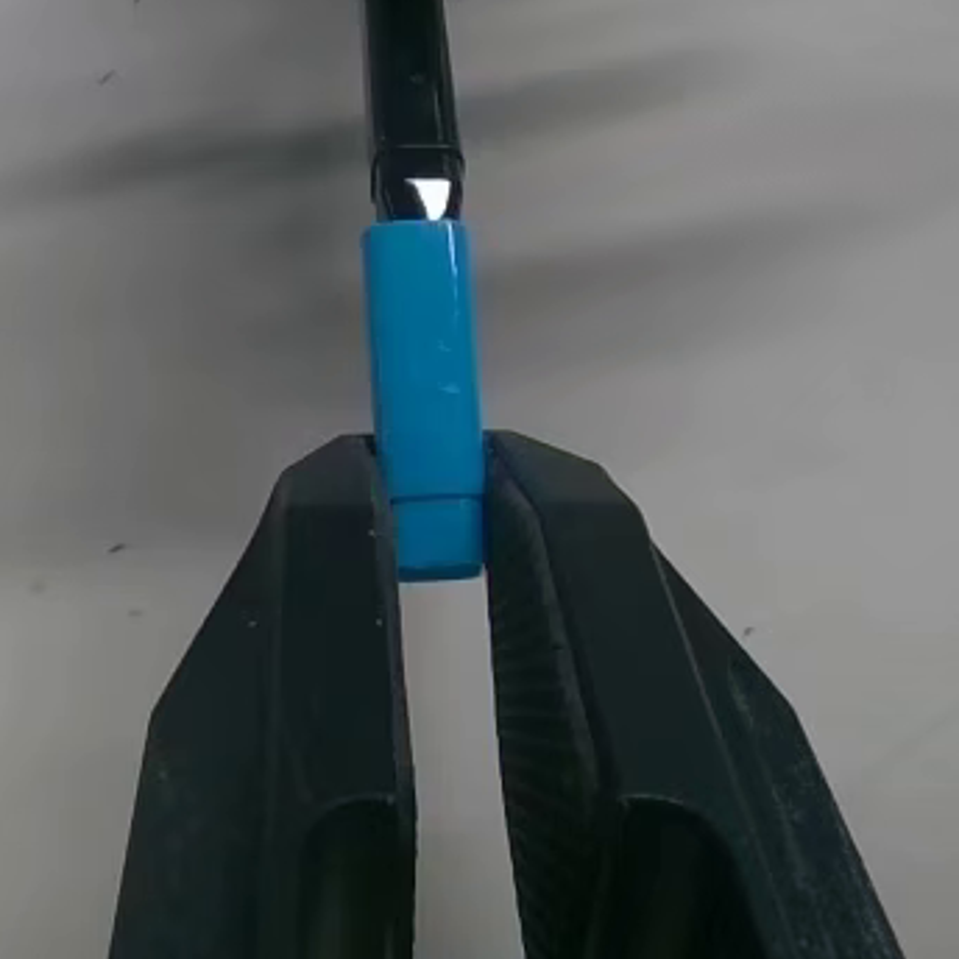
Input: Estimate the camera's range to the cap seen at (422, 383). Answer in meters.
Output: Maybe 0.100 meters.
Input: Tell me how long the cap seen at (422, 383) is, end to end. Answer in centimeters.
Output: around 3.4 centimeters
